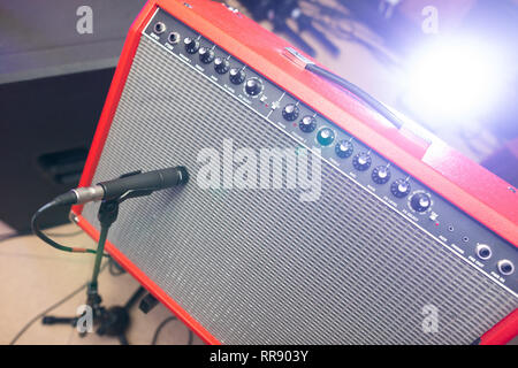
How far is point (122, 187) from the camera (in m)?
0.605
